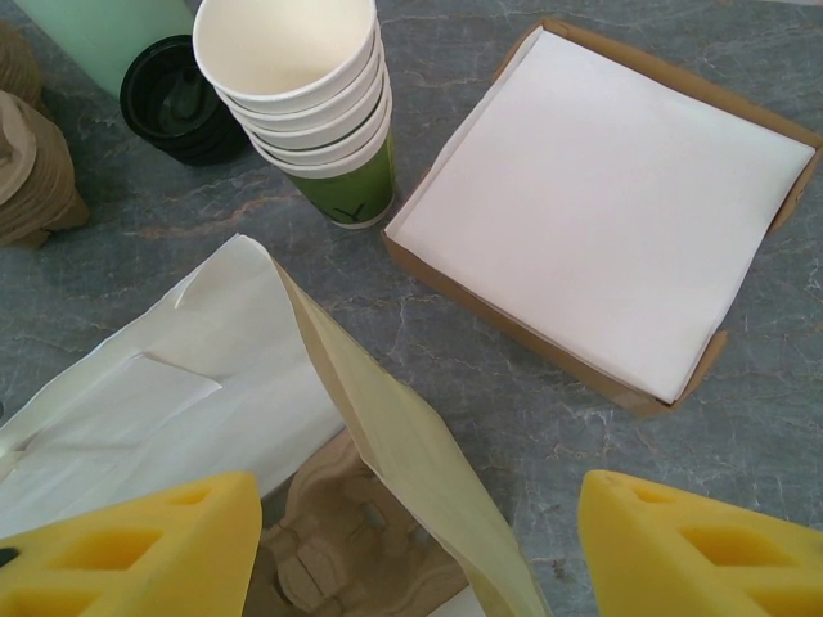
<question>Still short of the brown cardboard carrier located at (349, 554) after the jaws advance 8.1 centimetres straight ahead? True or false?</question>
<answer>True</answer>
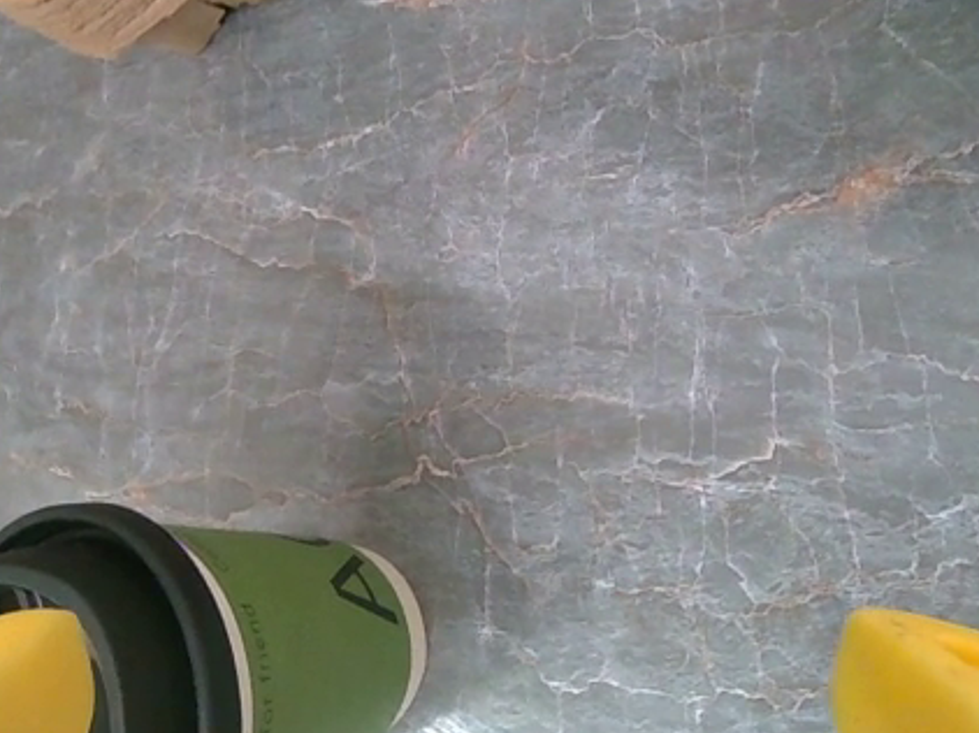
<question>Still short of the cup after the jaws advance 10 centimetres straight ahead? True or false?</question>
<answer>False</answer>
